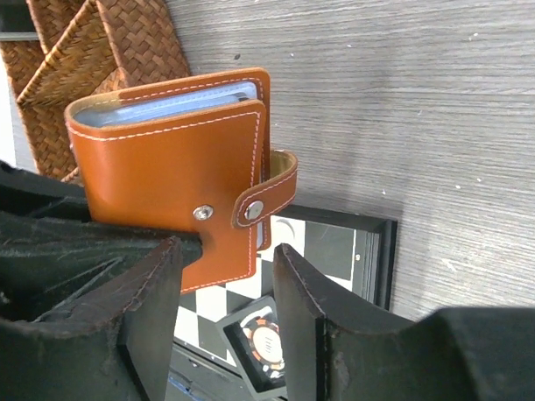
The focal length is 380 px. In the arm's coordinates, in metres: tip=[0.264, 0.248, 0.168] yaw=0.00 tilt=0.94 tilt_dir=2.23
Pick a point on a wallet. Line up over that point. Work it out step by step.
Wallet: pixel (184, 172)
Spot straight below the gripper: (372, 200)
Gap right in the image ≈ -0.014 m
Gap up in the image ≈ 0.031 m
Image right, in the arm's axes = (cos(yaw), sin(yaw)) = (cos(0.00), sin(0.00)) = (1.000, 0.000)
Image up, in the arm's axes = (-sin(yaw), cos(yaw)) = (0.000, 1.000)
Move = gap right × image right + gap up × image up = -0.014 × (1.000, 0.000) + 0.031 × (0.000, 1.000) = (-0.014, 0.031) m
Target = tip + move = (0.264, 0.248) + (-0.014, 0.031) = (0.250, 0.279) m
Distance to move = √((-0.014)² + 0.031²) = 0.034 m
Lined up already (within 0.02 m)? 0.034 ≥ 0.02, so no
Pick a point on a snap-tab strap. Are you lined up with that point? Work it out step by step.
Snap-tab strap: pixel (263, 200)
Spot straight below the gripper: (372, 200)
Gap right in the image ≈ 0.000 m
Gap up in the image ≈ 0.017 m
Image right, in the arm's axes = (cos(yaw), sin(yaw)) = (cos(0.00), sin(0.00)) = (1.000, 0.000)
Image up, in the arm's axes = (-sin(yaw), cos(yaw)) = (0.000, 1.000)
Move = gap right × image right + gap up × image up = 0.000 × (1.000, 0.000) + 0.017 × (0.000, 1.000) = (0.000, 0.017) m
Target = tip + move = (0.264, 0.248) + (0.000, 0.017) = (0.264, 0.265) m
Distance to move = √(0.000² + 0.017²) = 0.017 m
Lined up (within 0.02 m)? 0.017 < 0.02, so yes
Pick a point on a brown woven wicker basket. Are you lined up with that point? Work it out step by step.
Brown woven wicker basket: pixel (68, 66)
Spot straight below the gripper: (372, 200)
Gap right in the image ≈ -0.285 m
Gap up in the image ≈ 0.112 m
Image right, in the arm's axes = (cos(yaw), sin(yaw)) = (cos(0.00), sin(0.00)) = (1.000, 0.000)
Image up, in the arm's axes = (-sin(yaw), cos(yaw)) = (0.000, 1.000)
Move = gap right × image right + gap up × image up = -0.285 × (1.000, 0.000) + 0.112 × (0.000, 1.000) = (-0.285, 0.112) m
Target = tip + move = (0.264, 0.248) + (-0.285, 0.112) = (-0.021, 0.360) m
Distance to move = √((-0.285)² + 0.112²) = 0.306 m
Lined up (within 0.02 m)? 0.306 ≥ 0.02, so no
